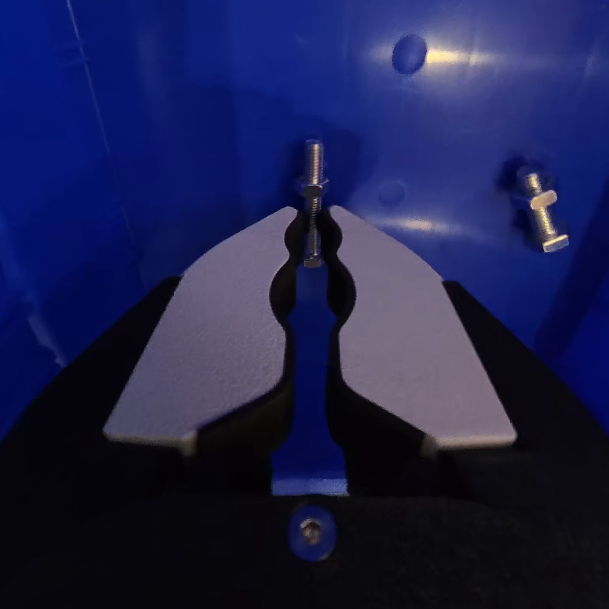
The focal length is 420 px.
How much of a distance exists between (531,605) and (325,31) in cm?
12.2

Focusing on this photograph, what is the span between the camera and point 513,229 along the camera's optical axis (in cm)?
15.0

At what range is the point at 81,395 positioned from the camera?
0.073m

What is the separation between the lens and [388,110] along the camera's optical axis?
12.0 cm

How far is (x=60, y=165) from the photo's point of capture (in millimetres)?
108

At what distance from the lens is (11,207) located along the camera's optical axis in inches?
3.71

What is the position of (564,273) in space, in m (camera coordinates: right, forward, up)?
(0.103, 0.164, 0.014)

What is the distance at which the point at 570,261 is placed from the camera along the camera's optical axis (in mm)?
160

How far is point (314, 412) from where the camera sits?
18.5 cm

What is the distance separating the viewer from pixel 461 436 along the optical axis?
0.068m

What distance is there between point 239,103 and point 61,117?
48 mm

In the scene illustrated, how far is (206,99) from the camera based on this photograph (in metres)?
0.118

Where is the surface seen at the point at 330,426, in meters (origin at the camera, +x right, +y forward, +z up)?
(0.005, 0.082, -0.021)

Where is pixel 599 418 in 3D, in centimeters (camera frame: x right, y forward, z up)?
(12.4, 18.3, -4.6)

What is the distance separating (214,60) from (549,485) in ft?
0.398

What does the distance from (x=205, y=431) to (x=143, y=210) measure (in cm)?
10.0
